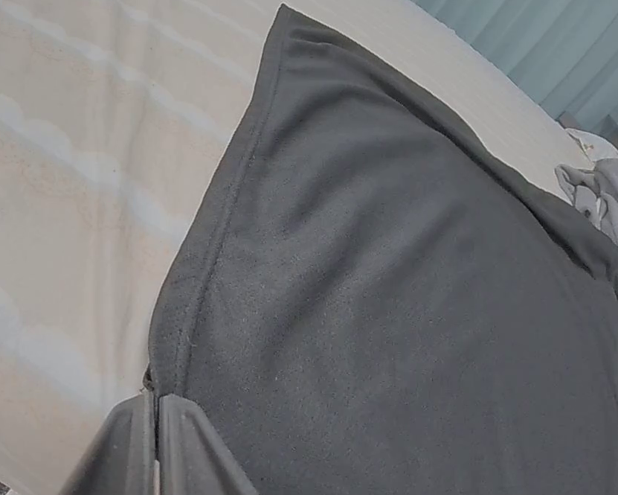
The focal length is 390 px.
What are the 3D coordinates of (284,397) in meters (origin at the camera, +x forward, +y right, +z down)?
(0.141, -0.007, 0.055)

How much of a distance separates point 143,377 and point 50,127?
118mm

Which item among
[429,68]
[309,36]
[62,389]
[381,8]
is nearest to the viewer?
[62,389]

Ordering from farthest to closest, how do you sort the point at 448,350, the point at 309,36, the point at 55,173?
the point at 309,36 → the point at 448,350 → the point at 55,173

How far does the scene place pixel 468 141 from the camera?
0.384 metres

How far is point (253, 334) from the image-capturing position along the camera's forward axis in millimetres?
144

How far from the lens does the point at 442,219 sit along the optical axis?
0.273m

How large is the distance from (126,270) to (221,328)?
0.139 feet

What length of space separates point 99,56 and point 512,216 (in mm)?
358

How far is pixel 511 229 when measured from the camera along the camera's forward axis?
33.7cm

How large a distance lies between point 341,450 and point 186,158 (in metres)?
0.148

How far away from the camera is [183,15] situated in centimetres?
26.7

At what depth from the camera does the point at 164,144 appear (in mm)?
179

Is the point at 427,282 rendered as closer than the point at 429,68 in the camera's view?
Yes

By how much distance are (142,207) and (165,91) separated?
90mm

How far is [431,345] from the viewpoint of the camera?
0.663 ft

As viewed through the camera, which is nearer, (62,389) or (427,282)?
(62,389)

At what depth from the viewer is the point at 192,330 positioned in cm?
12.8

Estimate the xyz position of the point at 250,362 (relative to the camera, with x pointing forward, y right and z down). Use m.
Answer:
(0.138, -0.020, 0.041)

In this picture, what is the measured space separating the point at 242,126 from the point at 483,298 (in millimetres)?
183

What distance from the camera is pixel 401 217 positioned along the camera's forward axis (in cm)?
24.6

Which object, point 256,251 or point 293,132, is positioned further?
point 293,132

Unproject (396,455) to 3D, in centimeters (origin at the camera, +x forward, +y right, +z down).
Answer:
(15.9, 4.1, 8.5)
